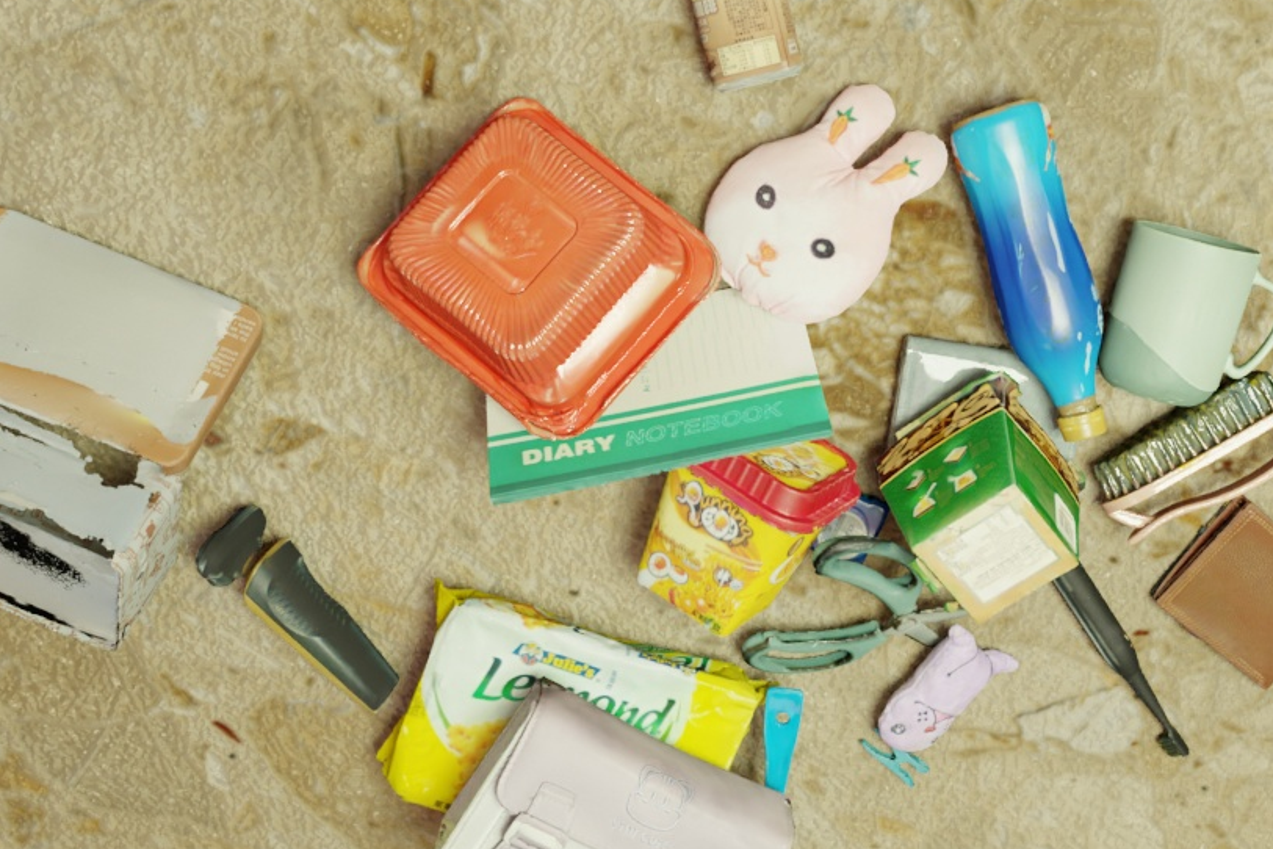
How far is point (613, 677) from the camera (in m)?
0.97
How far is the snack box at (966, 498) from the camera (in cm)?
93.2
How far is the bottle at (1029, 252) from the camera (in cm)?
92.9
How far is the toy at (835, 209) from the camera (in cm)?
91.3
